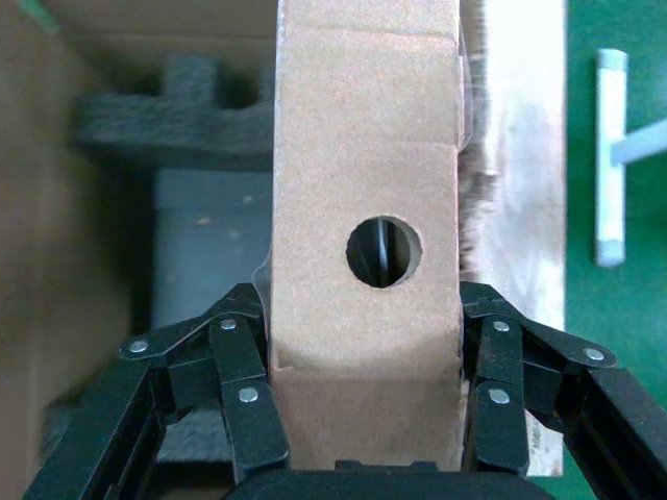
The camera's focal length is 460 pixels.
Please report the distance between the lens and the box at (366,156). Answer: 12.4cm
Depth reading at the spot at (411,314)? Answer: 12.2cm
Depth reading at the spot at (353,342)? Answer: 12.1cm
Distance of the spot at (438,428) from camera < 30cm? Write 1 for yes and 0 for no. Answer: 1
